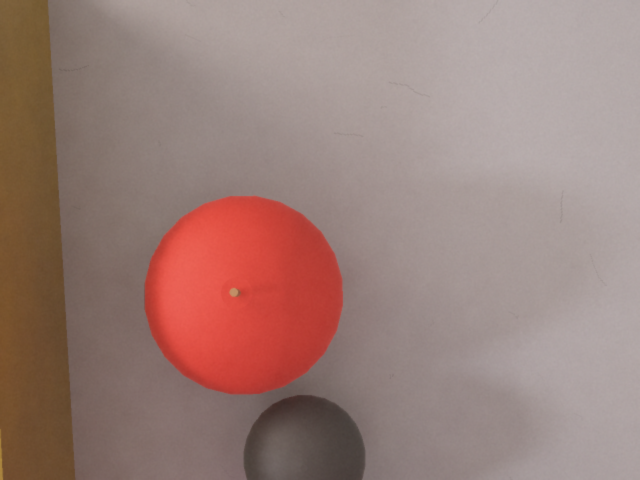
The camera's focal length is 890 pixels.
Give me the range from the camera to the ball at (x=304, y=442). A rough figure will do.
0.29 metres
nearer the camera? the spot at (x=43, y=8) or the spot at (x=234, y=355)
The spot at (x=234, y=355)
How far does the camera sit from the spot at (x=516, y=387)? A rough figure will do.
0.33 metres
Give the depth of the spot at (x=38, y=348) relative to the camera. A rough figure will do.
0.30 metres
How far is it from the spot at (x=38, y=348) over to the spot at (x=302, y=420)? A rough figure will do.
0.09 metres
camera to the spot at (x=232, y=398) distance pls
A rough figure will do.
0.33 metres
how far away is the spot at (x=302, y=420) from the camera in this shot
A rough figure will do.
0.30 metres
